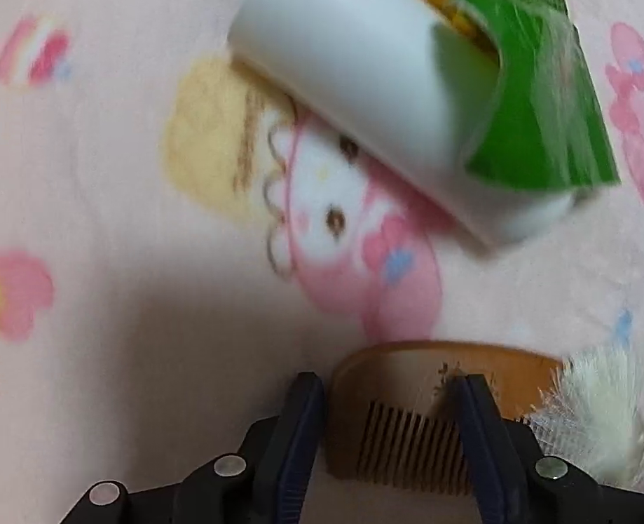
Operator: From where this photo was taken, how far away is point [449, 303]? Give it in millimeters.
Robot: Depth: 122 millimeters.
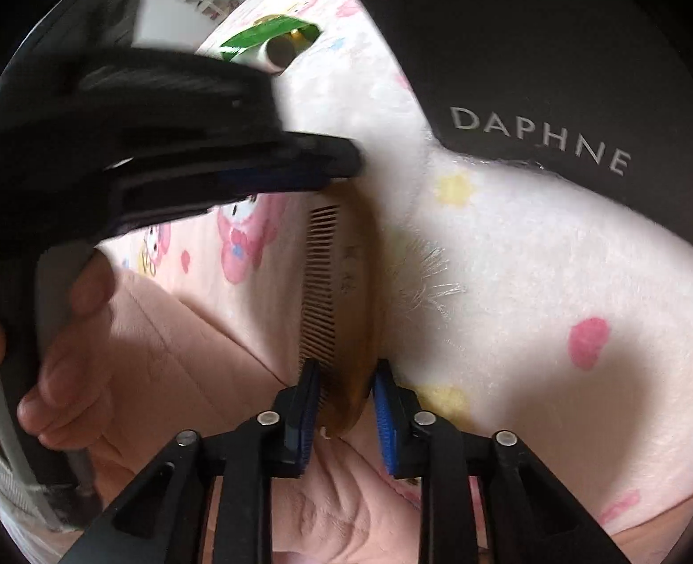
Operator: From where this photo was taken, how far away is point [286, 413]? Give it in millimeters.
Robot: Depth: 79 millimeters.
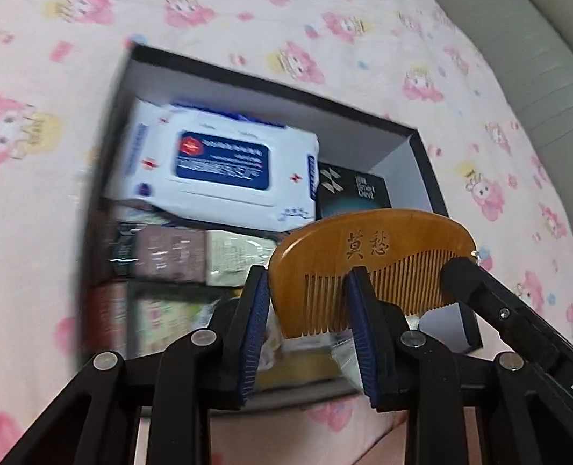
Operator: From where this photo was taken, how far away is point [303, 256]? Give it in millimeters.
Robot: Depth: 121 millimeters.
